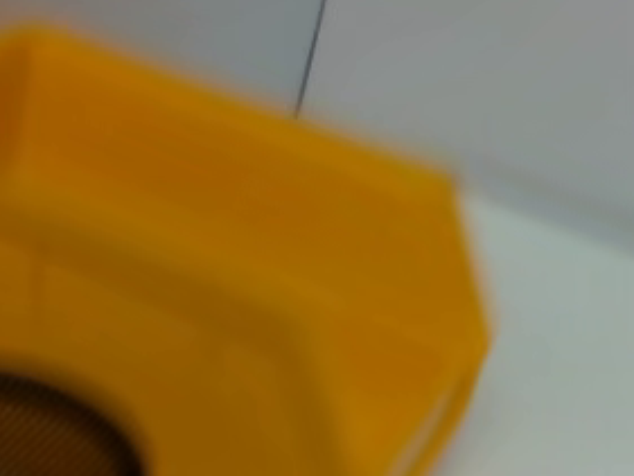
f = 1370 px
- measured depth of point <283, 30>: 790 mm.
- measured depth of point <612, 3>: 767 mm.
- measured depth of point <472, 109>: 819 mm.
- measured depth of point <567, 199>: 801 mm.
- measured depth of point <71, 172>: 556 mm.
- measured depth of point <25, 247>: 424 mm.
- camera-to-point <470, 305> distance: 511 mm.
